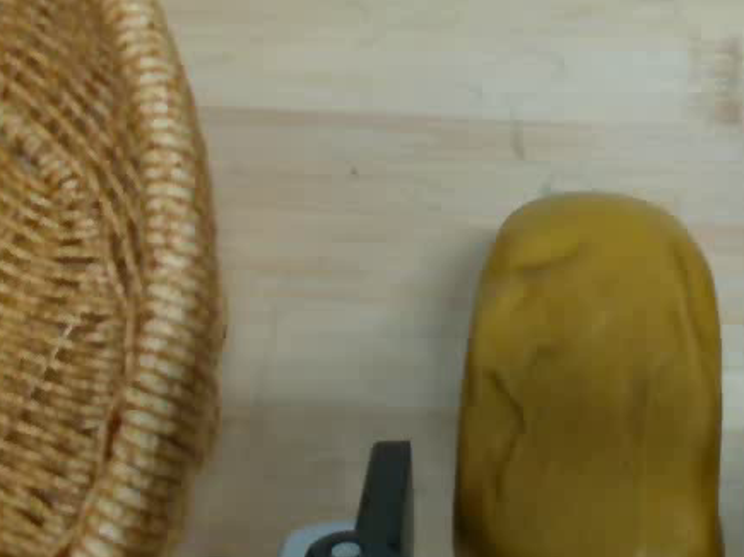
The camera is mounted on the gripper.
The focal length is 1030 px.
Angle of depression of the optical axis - 69°
